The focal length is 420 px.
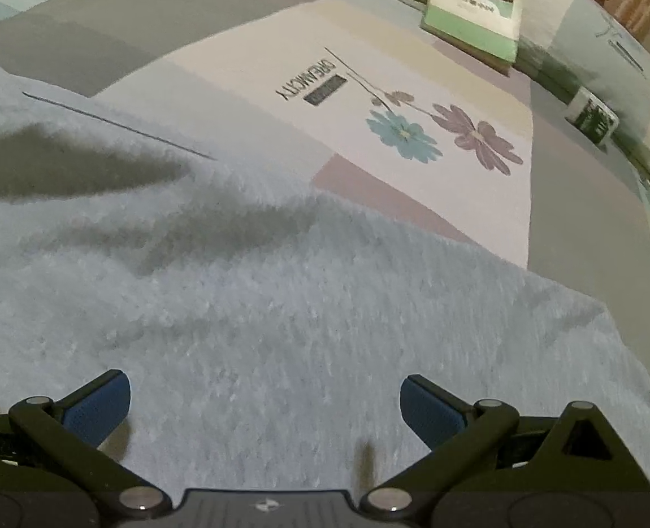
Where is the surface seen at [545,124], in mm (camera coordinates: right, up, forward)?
(326, 201, 526)

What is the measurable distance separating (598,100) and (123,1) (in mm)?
705

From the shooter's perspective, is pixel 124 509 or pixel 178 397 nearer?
pixel 124 509

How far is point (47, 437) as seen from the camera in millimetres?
64

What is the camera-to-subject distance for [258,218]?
0.227 meters

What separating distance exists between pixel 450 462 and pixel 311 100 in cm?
33.1

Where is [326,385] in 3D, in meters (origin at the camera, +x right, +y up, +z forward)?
(0.002, -0.056, 0.190)

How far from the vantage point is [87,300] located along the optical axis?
0.571 ft

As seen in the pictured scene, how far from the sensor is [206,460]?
0.503 ft

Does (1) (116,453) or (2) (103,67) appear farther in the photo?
(2) (103,67)

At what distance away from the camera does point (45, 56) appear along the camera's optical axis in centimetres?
27.8

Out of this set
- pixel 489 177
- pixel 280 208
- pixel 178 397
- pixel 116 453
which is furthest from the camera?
pixel 489 177

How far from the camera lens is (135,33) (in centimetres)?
33.5

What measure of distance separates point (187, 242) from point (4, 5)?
45.2cm

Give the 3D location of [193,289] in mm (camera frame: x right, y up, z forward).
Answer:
(-64, -12, 197)

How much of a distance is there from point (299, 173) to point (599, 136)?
575 mm

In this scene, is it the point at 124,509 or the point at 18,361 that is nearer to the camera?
the point at 124,509

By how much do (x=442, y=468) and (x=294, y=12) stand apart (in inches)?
21.32

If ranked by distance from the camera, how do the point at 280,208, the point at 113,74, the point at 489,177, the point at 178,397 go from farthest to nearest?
the point at 489,177 → the point at 113,74 → the point at 280,208 → the point at 178,397

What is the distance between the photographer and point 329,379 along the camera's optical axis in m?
0.193

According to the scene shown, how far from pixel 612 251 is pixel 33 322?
51.2 centimetres

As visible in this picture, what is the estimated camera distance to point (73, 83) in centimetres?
26.5

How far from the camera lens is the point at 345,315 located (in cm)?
21.6
